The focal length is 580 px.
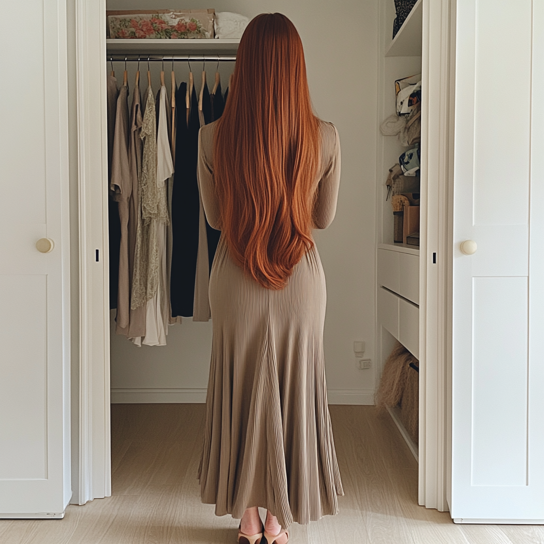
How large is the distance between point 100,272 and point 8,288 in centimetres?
32

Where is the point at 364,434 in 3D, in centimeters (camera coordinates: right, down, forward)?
(45, 79, 283)

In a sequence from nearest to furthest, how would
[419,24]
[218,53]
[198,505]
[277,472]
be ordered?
[277,472], [198,505], [419,24], [218,53]

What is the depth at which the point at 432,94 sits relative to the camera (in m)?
2.03

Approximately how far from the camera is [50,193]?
1991mm

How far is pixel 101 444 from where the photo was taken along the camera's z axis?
2.15 m

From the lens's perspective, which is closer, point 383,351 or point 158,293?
point 158,293

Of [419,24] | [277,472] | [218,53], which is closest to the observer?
[277,472]

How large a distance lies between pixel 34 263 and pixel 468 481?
166 centimetres

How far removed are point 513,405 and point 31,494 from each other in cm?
169

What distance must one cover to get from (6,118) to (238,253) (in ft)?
3.12

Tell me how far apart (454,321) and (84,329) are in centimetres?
131

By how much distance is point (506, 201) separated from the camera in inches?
76.8

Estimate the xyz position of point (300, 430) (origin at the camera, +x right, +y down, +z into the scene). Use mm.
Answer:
(89, 487, 1786)

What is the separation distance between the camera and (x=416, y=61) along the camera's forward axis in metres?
3.07

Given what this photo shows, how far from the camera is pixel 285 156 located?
66.8 inches

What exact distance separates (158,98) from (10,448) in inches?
64.3

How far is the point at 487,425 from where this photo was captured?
6.48 ft

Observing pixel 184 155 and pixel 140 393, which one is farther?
pixel 140 393

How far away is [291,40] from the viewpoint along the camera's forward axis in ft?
5.56

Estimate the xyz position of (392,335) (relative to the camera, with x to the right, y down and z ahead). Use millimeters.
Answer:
(627, 329, 3016)

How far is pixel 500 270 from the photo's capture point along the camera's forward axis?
1.96m

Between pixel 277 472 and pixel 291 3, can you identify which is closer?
pixel 277 472
